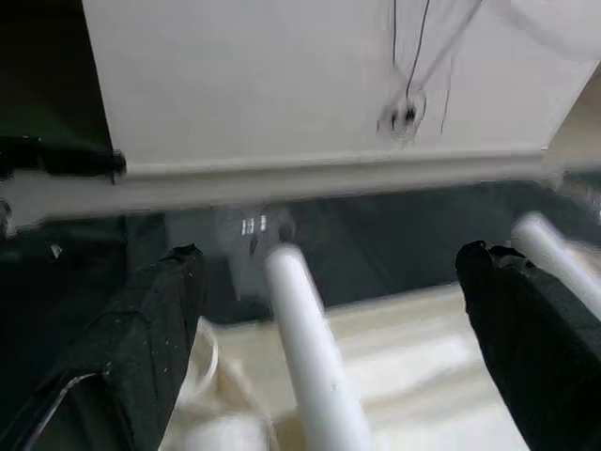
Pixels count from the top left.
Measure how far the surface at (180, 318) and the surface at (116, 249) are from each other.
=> Estimated: 9.4 inches.
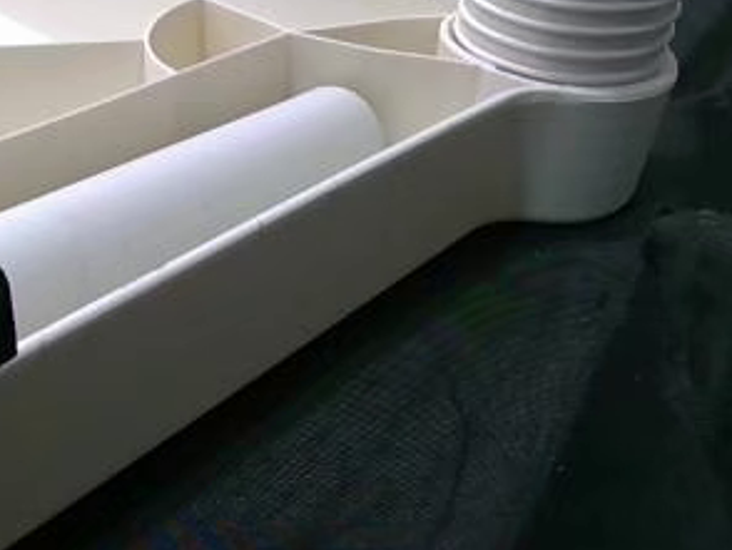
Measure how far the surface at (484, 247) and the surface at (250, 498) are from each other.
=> Estimated: 3.5 inches.
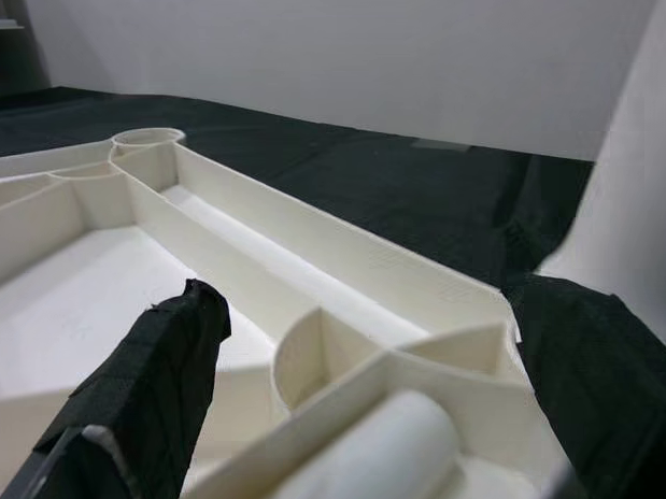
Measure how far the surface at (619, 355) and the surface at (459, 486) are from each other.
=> Estimated: 4.2 inches.
